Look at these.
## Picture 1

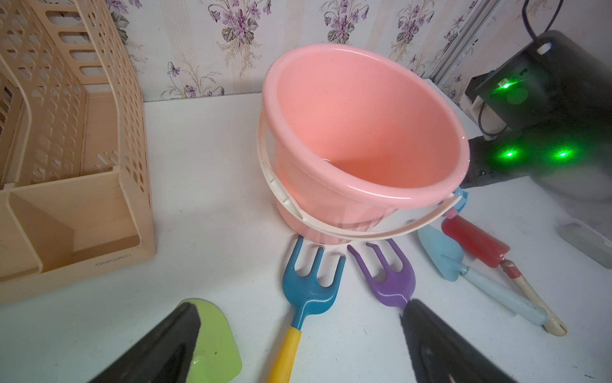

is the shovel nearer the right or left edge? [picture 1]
right
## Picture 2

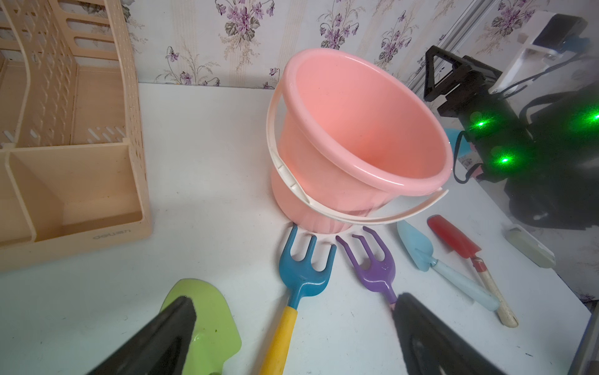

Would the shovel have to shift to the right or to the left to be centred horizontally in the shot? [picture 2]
left
